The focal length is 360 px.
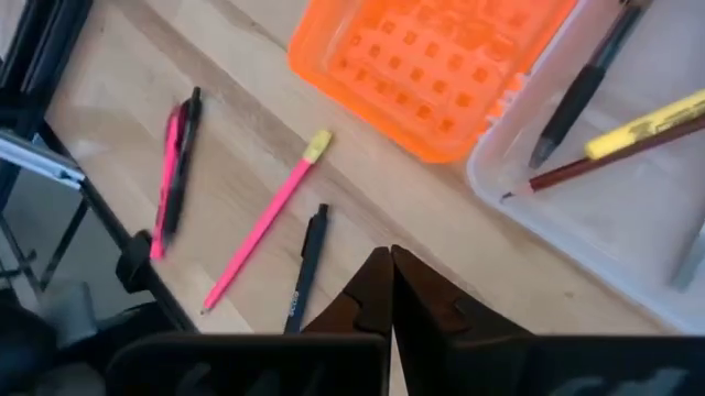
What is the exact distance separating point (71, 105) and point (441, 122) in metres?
0.39

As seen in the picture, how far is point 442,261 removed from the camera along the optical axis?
0.705 ft

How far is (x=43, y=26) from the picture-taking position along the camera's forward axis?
370mm

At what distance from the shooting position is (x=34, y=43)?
0.38 meters

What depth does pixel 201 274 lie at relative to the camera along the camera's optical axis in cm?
29.5

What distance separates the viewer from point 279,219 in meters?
0.26

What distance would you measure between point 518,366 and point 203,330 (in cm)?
30.6

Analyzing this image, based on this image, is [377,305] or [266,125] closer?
[377,305]

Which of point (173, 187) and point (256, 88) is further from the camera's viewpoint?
point (173, 187)

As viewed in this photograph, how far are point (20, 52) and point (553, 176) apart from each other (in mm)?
527

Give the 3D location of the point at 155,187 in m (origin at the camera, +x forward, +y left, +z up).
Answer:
(0.319, 0.178, 0.011)

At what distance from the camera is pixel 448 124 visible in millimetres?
212

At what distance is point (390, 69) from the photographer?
0.746ft

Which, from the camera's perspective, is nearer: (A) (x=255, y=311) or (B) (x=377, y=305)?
(B) (x=377, y=305)

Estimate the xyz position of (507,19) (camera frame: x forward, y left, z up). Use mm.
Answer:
(199, -87, 102)

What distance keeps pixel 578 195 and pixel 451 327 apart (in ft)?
0.54

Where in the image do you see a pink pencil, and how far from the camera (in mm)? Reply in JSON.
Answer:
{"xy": [262, 220], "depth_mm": 266}

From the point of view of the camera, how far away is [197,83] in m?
0.30
